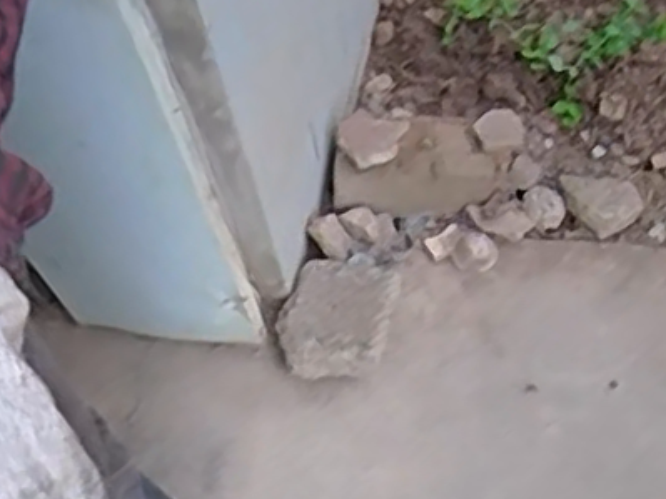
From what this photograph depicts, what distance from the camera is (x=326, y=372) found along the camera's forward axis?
1.408m

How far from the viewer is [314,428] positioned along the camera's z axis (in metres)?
1.404

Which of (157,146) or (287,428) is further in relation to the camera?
(287,428)

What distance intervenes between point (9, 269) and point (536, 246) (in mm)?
1331

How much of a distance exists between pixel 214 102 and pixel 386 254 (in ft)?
1.869

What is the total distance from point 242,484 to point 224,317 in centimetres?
23.8

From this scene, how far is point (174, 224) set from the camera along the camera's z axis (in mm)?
1090

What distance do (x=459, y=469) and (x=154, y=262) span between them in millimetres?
549

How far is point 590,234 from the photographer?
1.589m

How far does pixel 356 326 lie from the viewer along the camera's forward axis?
55.40 inches

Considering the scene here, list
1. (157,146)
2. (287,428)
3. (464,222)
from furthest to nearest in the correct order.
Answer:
(464,222), (287,428), (157,146)

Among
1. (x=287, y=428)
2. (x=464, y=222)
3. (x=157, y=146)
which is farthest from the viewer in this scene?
(x=464, y=222)

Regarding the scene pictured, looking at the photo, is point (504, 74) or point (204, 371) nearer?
point (204, 371)

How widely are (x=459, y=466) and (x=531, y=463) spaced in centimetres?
11.2

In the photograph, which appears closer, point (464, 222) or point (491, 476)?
point (491, 476)

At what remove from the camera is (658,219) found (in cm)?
162.1

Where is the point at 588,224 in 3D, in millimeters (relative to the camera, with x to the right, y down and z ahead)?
(429, -42, 1587)

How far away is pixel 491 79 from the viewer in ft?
5.659

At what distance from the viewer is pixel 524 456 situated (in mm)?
1418

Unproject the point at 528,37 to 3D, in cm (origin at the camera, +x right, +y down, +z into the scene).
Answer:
(35.6, -38.6, 172.2)

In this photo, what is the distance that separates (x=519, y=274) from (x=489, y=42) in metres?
0.462

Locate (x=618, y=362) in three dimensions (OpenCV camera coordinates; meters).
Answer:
(0.447, 0.177, 1.477)

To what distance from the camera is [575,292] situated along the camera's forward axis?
60.31 inches
